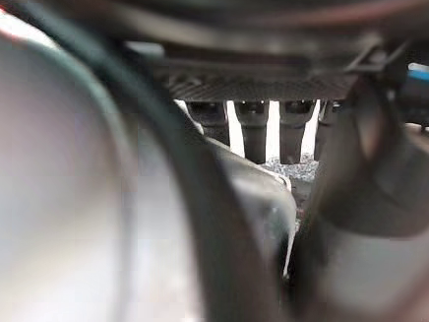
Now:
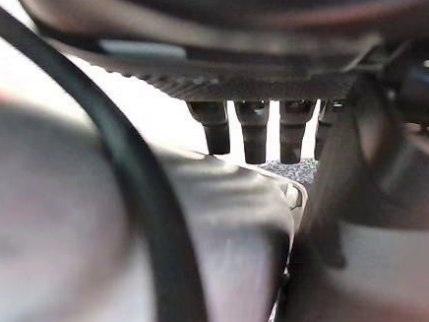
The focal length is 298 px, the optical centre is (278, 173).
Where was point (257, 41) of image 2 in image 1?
on the gripper
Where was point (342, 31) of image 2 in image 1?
on the gripper
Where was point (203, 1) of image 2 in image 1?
on the gripper
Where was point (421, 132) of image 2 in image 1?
on the gripper
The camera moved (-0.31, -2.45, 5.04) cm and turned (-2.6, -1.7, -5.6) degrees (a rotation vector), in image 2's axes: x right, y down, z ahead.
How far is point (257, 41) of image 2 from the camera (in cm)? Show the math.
In image 1: it moves with the camera, so can't triangulate
Depth ≈ 5.7 cm
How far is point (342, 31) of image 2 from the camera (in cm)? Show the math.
In image 1: it moves with the camera, so can't triangulate
Depth ≈ 5.4 cm
